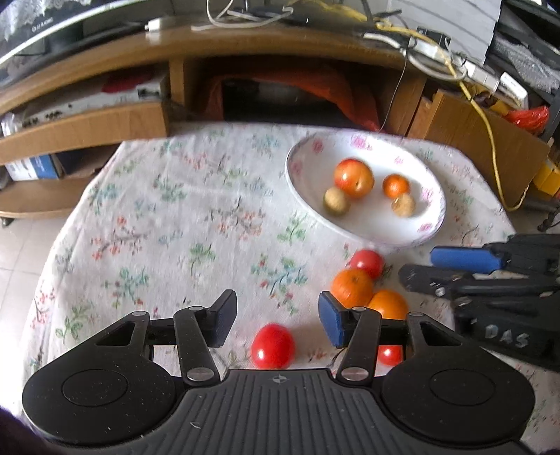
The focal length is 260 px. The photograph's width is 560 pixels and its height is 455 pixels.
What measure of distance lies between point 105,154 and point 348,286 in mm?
593

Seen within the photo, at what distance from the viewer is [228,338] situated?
18.4 centimetres

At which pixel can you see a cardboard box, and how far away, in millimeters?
(469, 140), 377 millimeters

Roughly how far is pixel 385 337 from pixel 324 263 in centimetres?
14.5

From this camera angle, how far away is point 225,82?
1.216 feet

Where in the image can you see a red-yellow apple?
[353,177]

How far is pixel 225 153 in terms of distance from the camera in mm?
321

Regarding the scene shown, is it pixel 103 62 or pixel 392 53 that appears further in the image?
pixel 392 53

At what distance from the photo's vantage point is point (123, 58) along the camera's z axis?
23.3 cm

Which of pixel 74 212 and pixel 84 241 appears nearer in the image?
pixel 84 241

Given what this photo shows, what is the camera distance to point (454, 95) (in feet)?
1.072

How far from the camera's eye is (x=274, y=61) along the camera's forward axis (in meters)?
0.404

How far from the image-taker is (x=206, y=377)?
0.196 ft

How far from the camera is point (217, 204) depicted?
264 mm

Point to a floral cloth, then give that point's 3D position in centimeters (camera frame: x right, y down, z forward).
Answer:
(174, 216), at (-10.4, -2.0, 24.6)

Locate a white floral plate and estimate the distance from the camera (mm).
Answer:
(432, 223), 239 mm

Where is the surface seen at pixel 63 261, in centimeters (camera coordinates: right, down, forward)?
(-21.0, 2.4, 18.9)

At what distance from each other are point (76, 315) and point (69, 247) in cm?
8.0

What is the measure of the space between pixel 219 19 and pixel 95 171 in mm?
420

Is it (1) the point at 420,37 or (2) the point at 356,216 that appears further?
(1) the point at 420,37

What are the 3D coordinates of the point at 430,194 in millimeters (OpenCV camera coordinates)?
(180, -50, 271)
